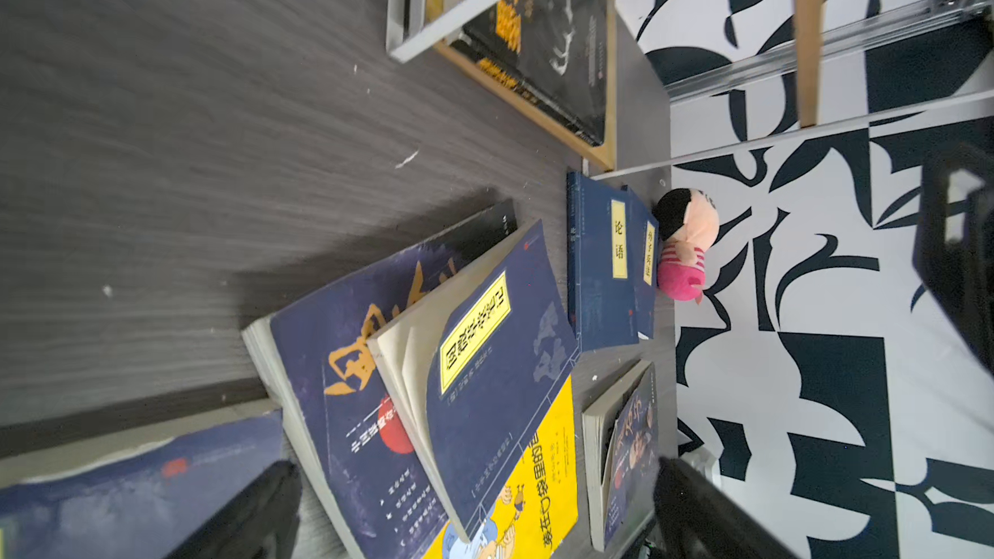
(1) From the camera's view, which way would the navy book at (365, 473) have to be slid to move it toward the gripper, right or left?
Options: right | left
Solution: right
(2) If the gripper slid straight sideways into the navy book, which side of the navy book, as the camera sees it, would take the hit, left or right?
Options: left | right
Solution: right
